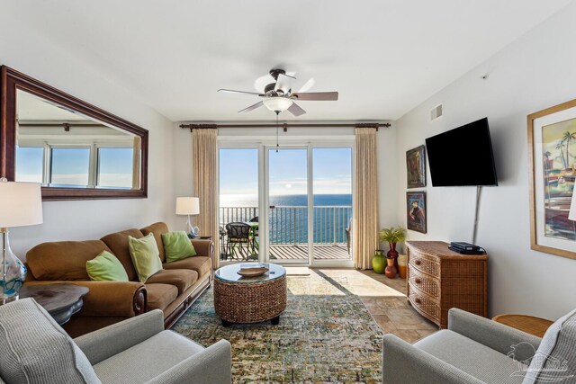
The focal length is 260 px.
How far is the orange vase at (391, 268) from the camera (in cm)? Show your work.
Opposite edges: (390, 258), (390, 278)
Real size ≈ 32.0 cm
Size in the image = 278 - 258 = 20 px
Depth = focal length * real size / size in the image = 260 * 32.0 / 20 = 416.0 cm
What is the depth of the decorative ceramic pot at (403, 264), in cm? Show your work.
Opposite edges: (402, 253), (402, 278)
Real size ≈ 37.8 cm
Size in the image = 278 - 253 = 25 px
Depth = focal length * real size / size in the image = 260 * 37.8 / 25 = 393.1 cm
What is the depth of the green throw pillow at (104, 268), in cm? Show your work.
Opposite edges: (86, 270), (125, 270)
Real size ≈ 32.9 cm
Size in the image = 125 - 86 = 39 px
Depth = focal length * real size / size in the image = 260 * 32.9 / 39 = 219.3 cm
